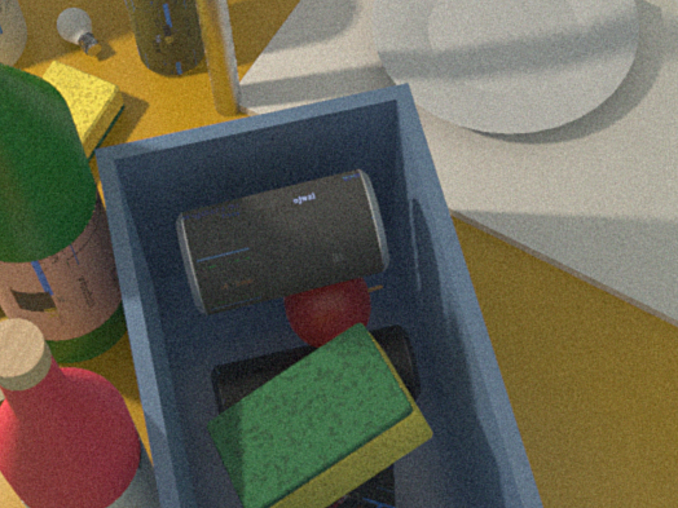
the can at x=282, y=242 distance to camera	84.4 cm
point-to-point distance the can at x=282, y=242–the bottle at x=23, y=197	15.6 cm
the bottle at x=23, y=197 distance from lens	78.7 cm
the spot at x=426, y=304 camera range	95.2 cm
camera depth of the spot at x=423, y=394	96.6 cm
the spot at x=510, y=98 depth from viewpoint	106.0 cm
